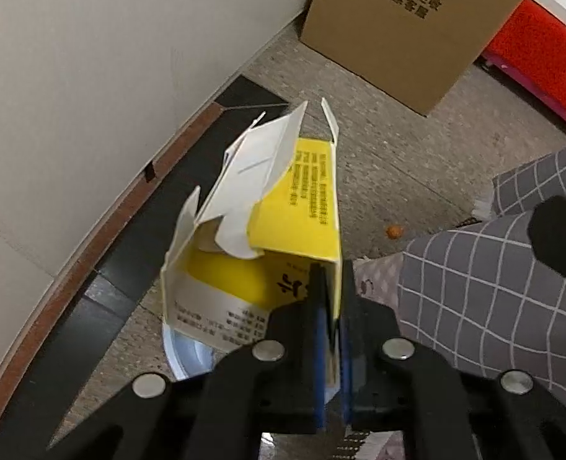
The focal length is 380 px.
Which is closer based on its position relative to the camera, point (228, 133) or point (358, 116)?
point (228, 133)

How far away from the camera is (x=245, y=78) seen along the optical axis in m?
0.912

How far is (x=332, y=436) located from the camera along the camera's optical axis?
669 millimetres

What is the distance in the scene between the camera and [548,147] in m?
1.066

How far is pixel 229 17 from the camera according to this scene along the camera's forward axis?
2.006 feet

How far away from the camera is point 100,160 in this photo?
1.774 feet

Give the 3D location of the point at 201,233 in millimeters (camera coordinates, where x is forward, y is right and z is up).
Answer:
(107, -23, -1)

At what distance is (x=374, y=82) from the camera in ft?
3.196

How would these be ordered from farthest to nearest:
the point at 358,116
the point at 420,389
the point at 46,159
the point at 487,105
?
the point at 487,105 → the point at 358,116 → the point at 46,159 → the point at 420,389

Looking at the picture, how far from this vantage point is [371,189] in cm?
87.1

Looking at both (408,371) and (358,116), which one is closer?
(408,371)

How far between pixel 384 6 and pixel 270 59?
1.098 ft

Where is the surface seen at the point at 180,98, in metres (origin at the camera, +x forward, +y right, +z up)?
(0.665, -0.196, 0.239)

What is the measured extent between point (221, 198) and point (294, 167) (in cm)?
2.6

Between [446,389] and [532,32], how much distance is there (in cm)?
126.2

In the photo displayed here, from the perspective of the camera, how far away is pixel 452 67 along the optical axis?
32.17 inches

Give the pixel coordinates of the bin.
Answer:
[187,356]

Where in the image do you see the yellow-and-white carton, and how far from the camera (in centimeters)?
[271,223], 9.8 centimeters

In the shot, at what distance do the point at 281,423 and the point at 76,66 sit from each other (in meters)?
0.434
